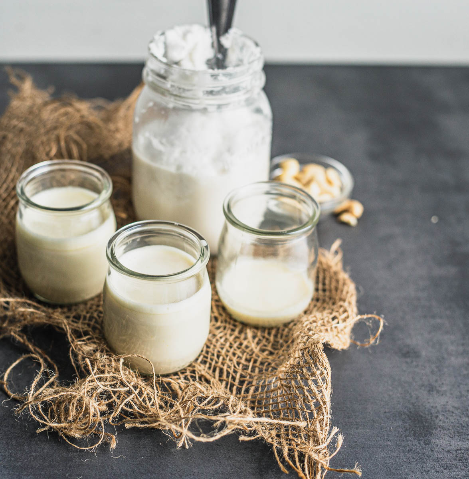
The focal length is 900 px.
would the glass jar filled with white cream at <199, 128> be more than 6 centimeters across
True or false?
True.
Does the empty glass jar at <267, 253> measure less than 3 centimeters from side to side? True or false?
False.
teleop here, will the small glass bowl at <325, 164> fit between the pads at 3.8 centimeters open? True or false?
False.
